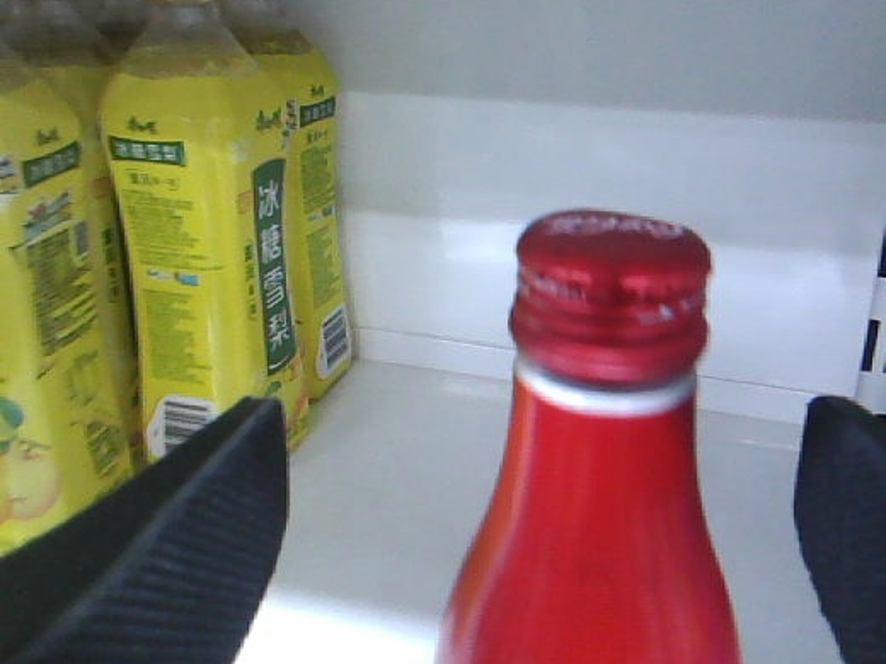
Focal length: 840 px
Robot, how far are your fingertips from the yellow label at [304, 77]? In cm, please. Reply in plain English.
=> Distance from the claw tips to the yellow label at [304, 77] is estimated at 32.1 cm.
